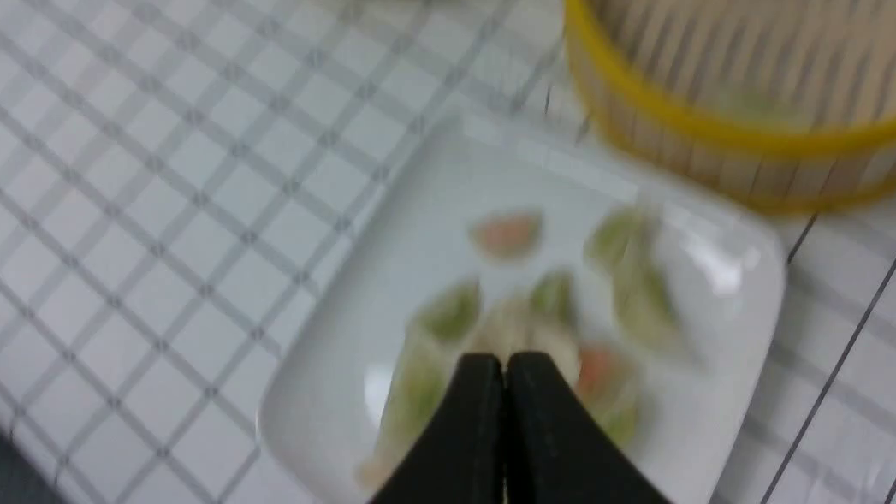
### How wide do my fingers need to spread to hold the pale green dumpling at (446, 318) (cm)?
4

